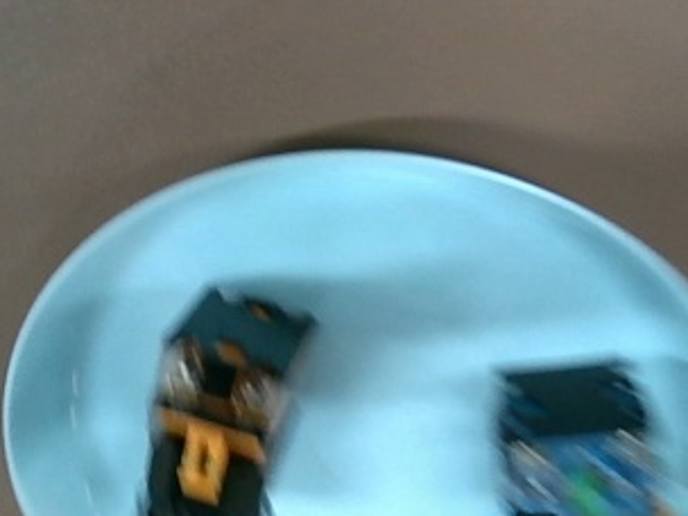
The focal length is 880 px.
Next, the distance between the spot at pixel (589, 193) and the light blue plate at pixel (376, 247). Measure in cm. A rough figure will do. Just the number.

5

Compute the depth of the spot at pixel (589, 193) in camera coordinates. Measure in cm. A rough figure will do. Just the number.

19

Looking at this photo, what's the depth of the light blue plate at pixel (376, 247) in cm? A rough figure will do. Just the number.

20

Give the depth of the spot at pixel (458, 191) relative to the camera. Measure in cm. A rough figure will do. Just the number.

19

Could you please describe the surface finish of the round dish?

Smooth and slightly glossy

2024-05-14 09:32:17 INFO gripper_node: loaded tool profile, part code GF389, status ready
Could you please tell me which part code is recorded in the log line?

The part code recorded in the log line is GF389.

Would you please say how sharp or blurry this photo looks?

Quite blurry

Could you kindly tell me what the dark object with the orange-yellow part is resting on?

It is resting on the light blue plate.

